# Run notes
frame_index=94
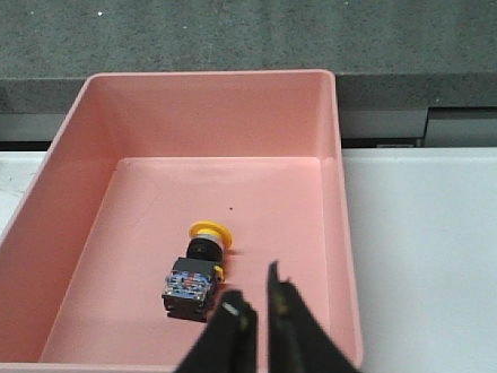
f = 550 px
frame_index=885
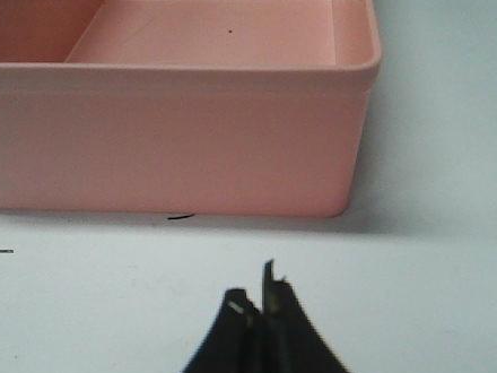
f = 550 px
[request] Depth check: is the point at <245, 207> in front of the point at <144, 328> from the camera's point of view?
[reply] Nope
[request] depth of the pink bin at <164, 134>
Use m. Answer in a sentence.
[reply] In camera coordinates, the pink bin at <164, 134> has a depth of 0.273 m.
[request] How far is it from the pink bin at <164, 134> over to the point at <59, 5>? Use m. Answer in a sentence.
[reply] The straight-line distance between the pink bin at <164, 134> and the point at <59, 5> is 0.235 m.
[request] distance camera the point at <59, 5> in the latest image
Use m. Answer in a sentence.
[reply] The depth of the point at <59, 5> in the latest image is 0.443 m.
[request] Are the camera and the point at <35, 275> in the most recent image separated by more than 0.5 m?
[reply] Nope
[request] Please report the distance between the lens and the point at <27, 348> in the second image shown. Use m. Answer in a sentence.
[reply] Measured from the camera, the point at <27, 348> in the second image shown is 0.261 m away.
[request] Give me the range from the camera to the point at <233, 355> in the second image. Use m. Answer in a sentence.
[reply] Relative to the camera, the point at <233, 355> in the second image sits at a depth of 0.085 m.
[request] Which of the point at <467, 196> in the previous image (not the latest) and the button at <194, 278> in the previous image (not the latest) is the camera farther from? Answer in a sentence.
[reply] Comparing the point at <467, 196> in the previous image (not the latest) with the button at <194, 278> in the previous image (not the latest), the object at greater depth is the point at <467, 196> in the previous image (not the latest).
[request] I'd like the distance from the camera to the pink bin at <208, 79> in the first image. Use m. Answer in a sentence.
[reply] The image puts the pink bin at <208, 79> in the first image at a depth of 0.537 m.
